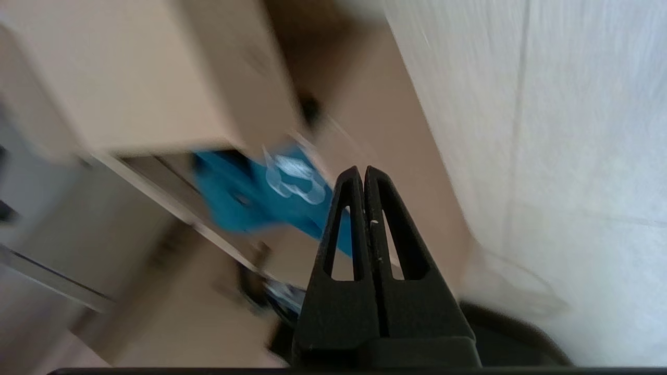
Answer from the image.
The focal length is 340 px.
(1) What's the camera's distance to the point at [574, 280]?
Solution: I'd say 39.8 cm.
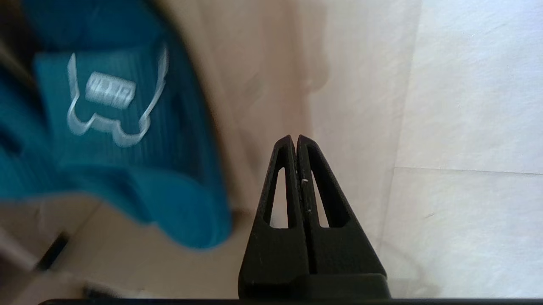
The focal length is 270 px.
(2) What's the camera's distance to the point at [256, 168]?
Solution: I'd say 29.6 cm.
